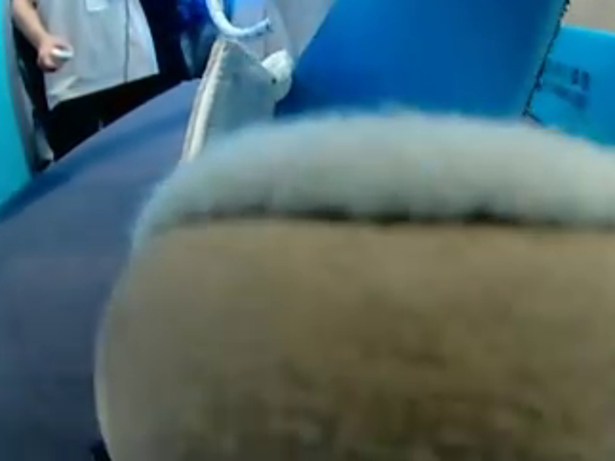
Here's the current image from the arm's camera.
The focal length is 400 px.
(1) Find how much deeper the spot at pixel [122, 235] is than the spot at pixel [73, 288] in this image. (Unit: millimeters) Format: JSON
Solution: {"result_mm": 50}
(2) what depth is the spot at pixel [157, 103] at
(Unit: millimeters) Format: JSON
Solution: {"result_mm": 680}
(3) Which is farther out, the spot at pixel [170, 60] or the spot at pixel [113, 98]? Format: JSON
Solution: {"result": "spot at pixel [170, 60]"}
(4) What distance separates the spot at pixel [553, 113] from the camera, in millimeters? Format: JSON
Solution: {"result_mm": 418}
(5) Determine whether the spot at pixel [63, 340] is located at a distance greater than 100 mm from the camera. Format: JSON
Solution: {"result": true}
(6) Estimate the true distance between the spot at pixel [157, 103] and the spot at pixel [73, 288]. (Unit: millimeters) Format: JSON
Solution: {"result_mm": 551}
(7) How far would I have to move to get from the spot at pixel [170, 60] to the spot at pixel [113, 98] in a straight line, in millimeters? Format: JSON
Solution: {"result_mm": 887}
